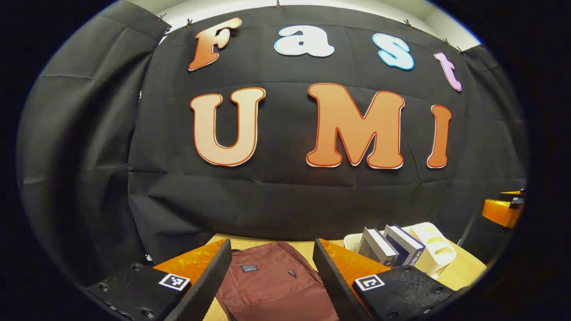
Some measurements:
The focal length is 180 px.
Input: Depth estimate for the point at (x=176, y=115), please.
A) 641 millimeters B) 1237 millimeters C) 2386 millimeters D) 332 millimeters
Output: A
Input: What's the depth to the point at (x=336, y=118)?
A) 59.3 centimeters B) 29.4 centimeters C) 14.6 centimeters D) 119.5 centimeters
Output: A
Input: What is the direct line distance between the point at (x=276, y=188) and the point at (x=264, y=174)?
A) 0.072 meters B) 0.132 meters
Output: A
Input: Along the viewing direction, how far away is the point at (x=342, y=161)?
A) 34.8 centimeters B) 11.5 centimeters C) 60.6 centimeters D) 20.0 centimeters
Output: C
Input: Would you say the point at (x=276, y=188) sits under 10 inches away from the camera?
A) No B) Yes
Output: A
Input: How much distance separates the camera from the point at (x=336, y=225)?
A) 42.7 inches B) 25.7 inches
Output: B
